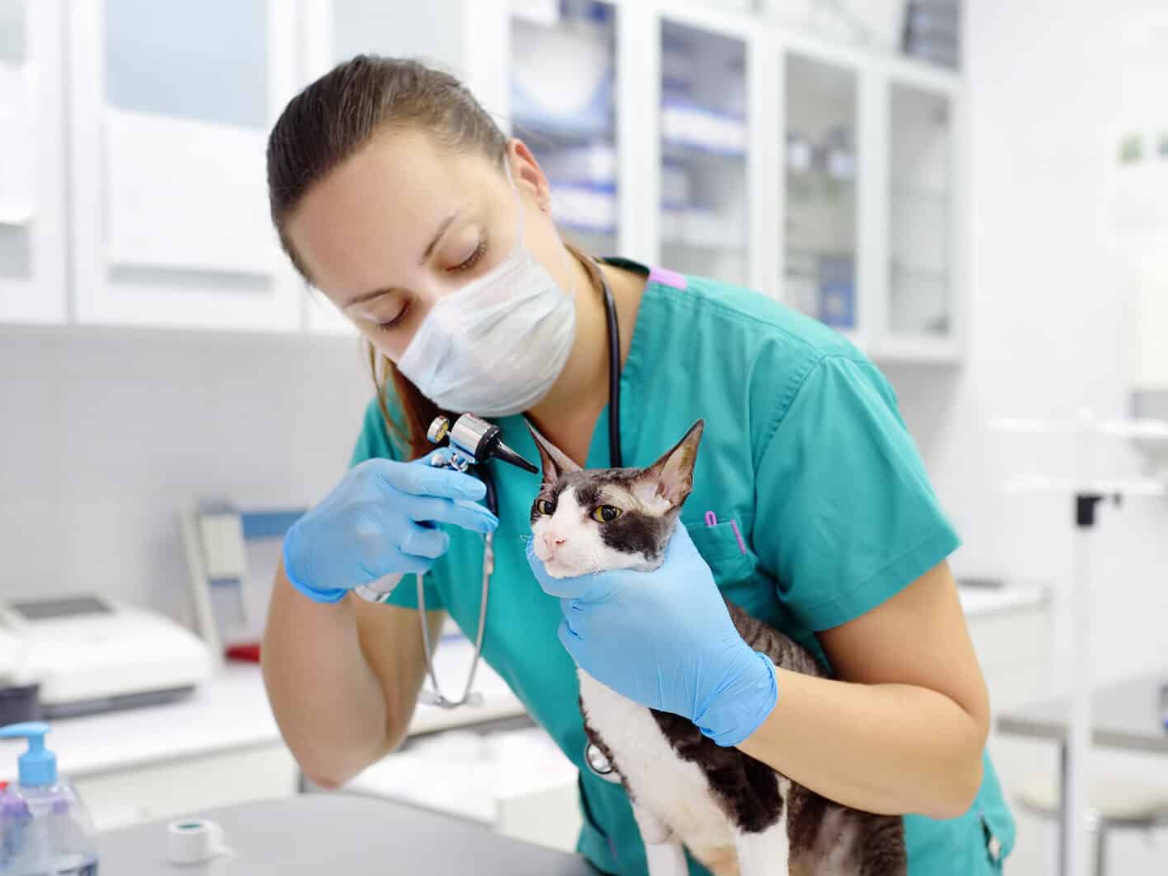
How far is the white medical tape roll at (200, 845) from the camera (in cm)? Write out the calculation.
Opposite edges: (165, 848), (228, 848)
Physical size ≈ 6.1 cm
Apparent size = 228 - 165 = 63 px
Focal length ≈ 1280 px
Distance = focal length · physical size / apparent size = 1280 · 6.1 / 63 = 123.9 cm
